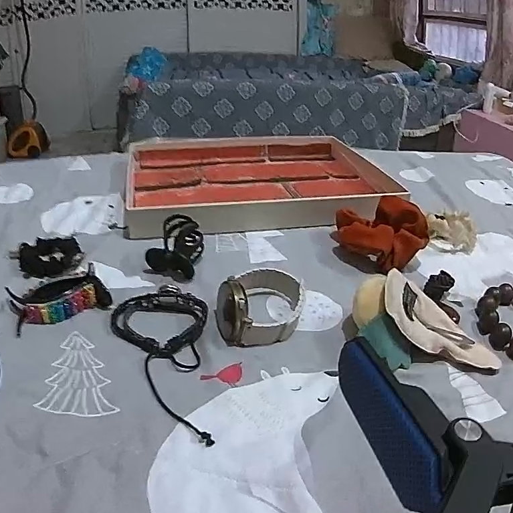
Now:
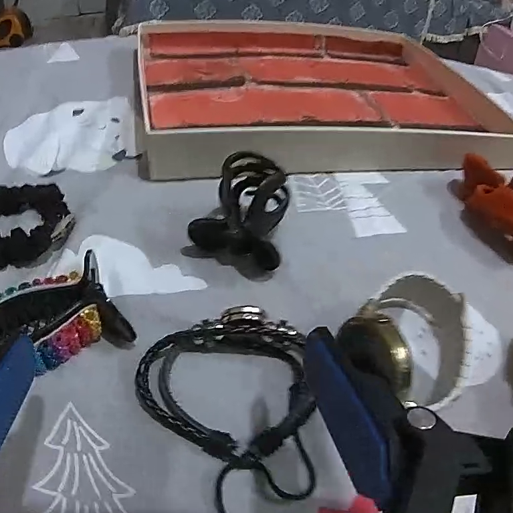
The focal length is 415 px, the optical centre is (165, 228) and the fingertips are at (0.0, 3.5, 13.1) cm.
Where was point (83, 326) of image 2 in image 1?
[85, 293]
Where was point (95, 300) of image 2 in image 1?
[93, 282]
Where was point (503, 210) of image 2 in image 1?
[354, 237]
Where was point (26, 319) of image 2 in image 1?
[55, 292]
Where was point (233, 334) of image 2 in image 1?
[162, 298]
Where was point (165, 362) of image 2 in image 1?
[127, 313]
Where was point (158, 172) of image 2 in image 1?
[134, 233]
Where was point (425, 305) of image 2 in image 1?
[285, 291]
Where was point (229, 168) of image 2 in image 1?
[168, 224]
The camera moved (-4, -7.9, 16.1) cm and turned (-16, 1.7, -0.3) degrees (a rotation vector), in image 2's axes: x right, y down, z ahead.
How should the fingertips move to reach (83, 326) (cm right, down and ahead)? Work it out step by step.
In image 1: (85, 293)
Lens distortion: small
Without the rotation = (85, 293) rotated by (16, -1.7, 0.3) degrees = (72, 176)
Disparity in y = 176 - 326 = -150 px
Pixels from centre = 176 - 228 = -52 px
Depth = (focal length * move down - pixels from centre * move ahead) / disparity = (415 * (-7.9) - (-52) * 16.1) / (-150) = (-3278.5 - (-837.2)) / (-150) = -2441.3 / (-150) = 16.3 cm
Right of the camera ≈ -3.4 cm
Down from the camera ≈ 4.0 cm
From the fingertips = (right, down, depth) - fingertips = (-3.4, 4.0, 16.3) - (0.0, 3.5, 13.1) = (-3.4, 0.5, 3.2) cm
Would closing now pinch that exact spot? no
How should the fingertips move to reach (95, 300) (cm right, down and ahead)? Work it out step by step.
In image 1: (93, 282)
Lens distortion: small
Without the rotation = (93, 282) rotated by (16, -1.7, 0.3) degrees = (80, 165)
Disparity in y = 165 - 300 = -135 px
Pixels from centre = 165 - 228 = -63 px
Depth = (focal length * move down - pixels from centre * move ahead) / disparity = (415 * (-7.9) - (-63) * 16.1) / (-135) = (-3278.5 - (-1014.3)) / (-135) = -2264.2 / (-135) = 16.8 cm
Right of the camera = (x - centre x) * depth / focal length = (95 - 165) * 16.8 / 415 = -2.8 cm
Down from the camera = (y - centre y) * depth / focal length = (300 - 228) * 16.8 / 415 = 2.9 cm
From the fingertips = (right, down, depth) - fingertips = (-2.8, 2.9, 16.8) - (0.0, 3.5, 13.1) = (-2.8, -0.6, 3.7) cm
Would closing now pinch that exact spot? no
